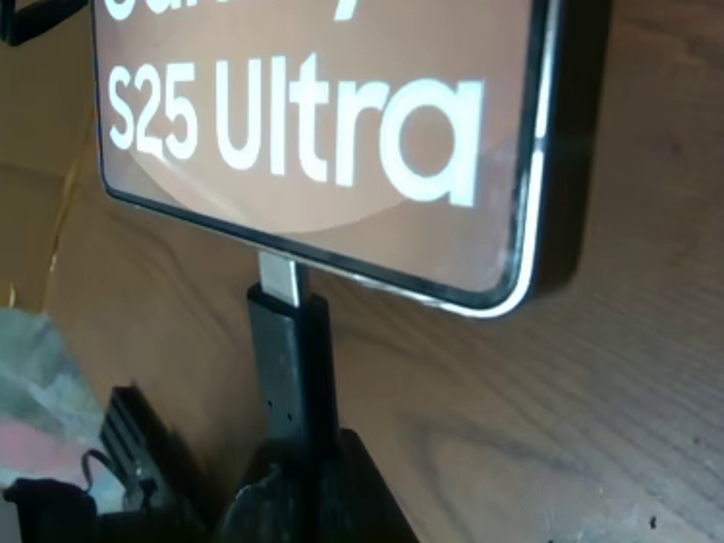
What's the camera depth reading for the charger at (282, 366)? 8.6 cm.
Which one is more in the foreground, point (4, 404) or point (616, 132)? Point (616, 132).
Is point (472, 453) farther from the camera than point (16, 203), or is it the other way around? Point (16, 203).
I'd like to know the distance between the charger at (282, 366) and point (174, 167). 3.1 cm.
